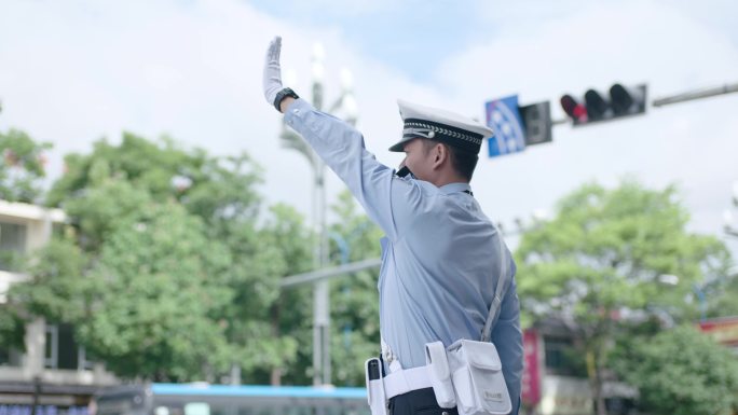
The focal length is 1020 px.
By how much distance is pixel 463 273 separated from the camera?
9.34ft

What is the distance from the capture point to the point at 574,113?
11.5 metres

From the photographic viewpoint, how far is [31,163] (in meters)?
24.8

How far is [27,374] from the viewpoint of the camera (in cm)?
2942

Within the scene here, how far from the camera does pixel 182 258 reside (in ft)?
84.6

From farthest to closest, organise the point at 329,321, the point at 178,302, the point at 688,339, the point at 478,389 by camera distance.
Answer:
the point at 688,339 > the point at 329,321 > the point at 178,302 > the point at 478,389

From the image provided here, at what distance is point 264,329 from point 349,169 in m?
25.8

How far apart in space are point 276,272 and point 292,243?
60.7 inches

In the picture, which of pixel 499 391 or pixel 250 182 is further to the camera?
pixel 250 182

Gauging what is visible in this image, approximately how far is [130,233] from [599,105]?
55.2 feet

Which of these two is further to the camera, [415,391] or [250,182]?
[250,182]

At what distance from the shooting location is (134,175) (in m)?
30.0

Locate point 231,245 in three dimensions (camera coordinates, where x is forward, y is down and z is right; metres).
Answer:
(27.56, 1.02, -3.71)

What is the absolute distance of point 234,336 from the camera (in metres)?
27.7

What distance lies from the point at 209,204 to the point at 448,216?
25.2 m

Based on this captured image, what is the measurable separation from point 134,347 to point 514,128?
49.7 feet

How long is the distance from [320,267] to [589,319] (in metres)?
15.7

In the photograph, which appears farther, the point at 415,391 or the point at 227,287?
the point at 227,287

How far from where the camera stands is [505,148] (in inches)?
481

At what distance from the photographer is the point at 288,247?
28656 mm

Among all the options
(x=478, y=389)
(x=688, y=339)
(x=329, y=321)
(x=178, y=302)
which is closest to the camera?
(x=478, y=389)

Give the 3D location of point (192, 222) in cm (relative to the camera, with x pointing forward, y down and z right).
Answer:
(2638, 39, -455)

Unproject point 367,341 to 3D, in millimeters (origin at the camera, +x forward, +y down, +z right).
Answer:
(30609, 4003, -48)
